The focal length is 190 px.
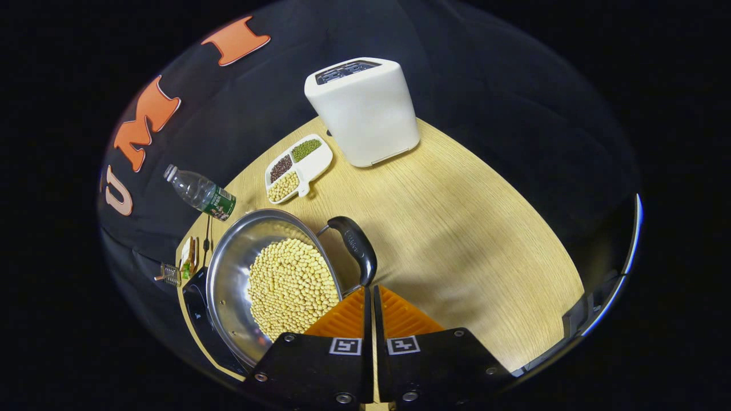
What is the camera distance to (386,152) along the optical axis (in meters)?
0.24

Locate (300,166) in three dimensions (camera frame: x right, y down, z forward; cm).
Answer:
(-12.6, -9.2, 32.2)

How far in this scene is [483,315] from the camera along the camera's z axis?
0.418ft

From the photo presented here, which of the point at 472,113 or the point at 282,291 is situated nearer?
the point at 282,291

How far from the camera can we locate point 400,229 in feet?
0.69

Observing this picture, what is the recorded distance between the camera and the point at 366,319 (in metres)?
0.09

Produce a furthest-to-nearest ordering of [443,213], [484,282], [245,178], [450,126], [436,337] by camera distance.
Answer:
[450,126]
[245,178]
[443,213]
[484,282]
[436,337]

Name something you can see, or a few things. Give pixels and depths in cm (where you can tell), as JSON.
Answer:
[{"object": "toaster", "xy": [365, 111], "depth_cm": 18.1}, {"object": "table", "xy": [457, 228], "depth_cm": 18.4}, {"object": "bottle", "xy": [200, 193]}, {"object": "handle", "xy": [357, 245], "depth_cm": 13.6}]

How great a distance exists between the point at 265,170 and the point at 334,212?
11.57 inches

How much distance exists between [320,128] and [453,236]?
16.18 inches

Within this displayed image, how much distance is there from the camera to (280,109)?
17.45 inches

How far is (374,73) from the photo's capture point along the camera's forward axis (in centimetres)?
13.9

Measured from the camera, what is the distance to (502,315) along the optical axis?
118mm

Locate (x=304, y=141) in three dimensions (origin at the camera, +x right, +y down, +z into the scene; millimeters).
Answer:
(-143, -178, 374)

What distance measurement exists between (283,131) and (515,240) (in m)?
0.66

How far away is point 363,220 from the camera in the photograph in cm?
23.3

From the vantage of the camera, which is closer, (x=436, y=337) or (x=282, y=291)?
(x=436, y=337)

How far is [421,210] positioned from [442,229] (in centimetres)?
3.6
